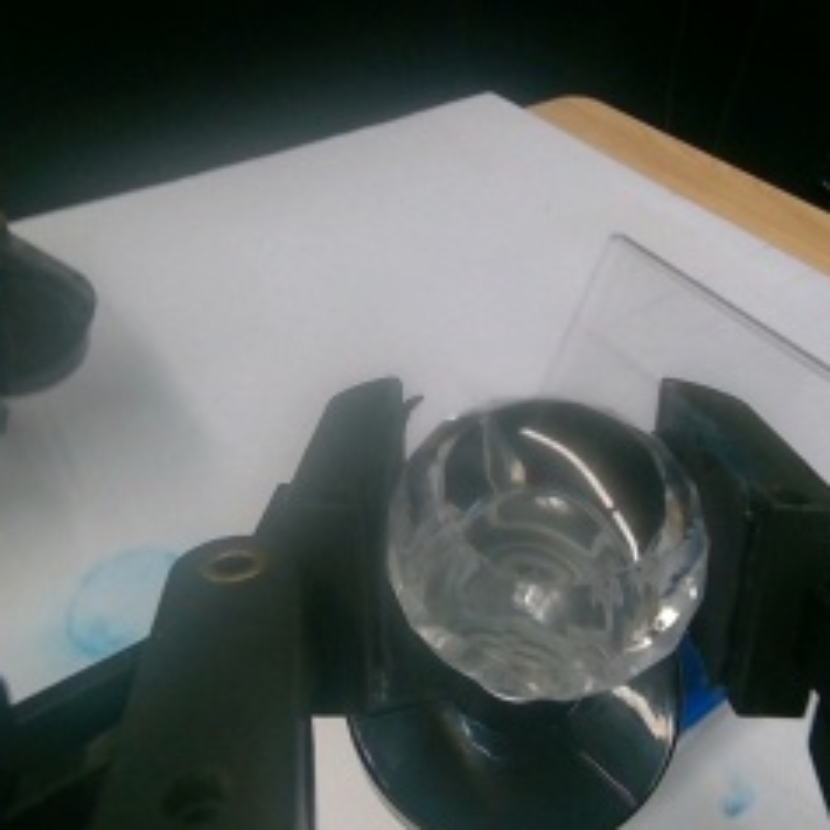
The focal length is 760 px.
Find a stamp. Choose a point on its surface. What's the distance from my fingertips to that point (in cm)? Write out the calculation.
Where the fingertips would meet: pixel (528, 464), depth ≈ 11.2 cm
Stamp: pixel (541, 541), depth ≈ 8.4 cm
Forward = object depth - fingertip depth = 8.4 - 11.2 = -2.8 cm
Right of the fingertips ≈ -0.1 cm
Down from the fingertips ≈ 0.7 cm
Total distance = sqrt(forward^2 + right^2 + down^2) = sqrt((-2.8)^2 + (-0.1)^2 + 0.7^2) = 2.9 cm
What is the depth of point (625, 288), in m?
0.286
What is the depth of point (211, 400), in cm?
35.0
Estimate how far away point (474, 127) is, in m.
0.564
